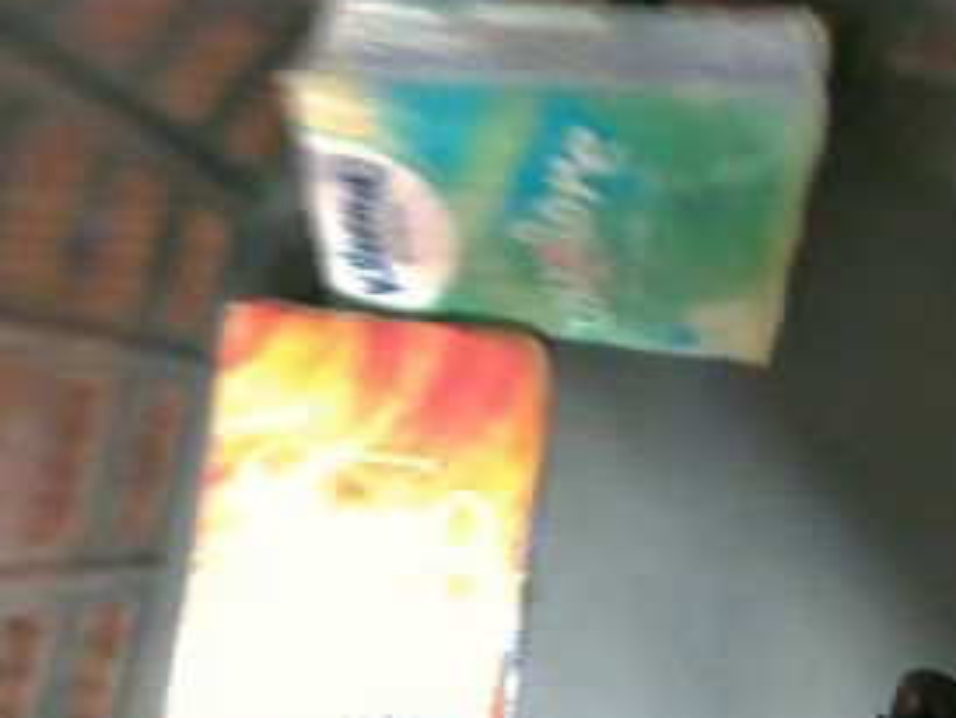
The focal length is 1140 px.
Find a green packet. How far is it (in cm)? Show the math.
Position in the image: (558, 148)
Edges: (301, 159), (808, 188)
Size in the image = sqrt((808 - 301)^2 + (188 - 159)^2) = 508 px
Physical size ≈ 7.3 cm
Depth = focal length * physical size / size in the image = 1140 * 7.3 / 508 = 16.4 cm
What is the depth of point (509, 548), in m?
0.18
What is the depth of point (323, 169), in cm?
17.2
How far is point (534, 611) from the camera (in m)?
0.20
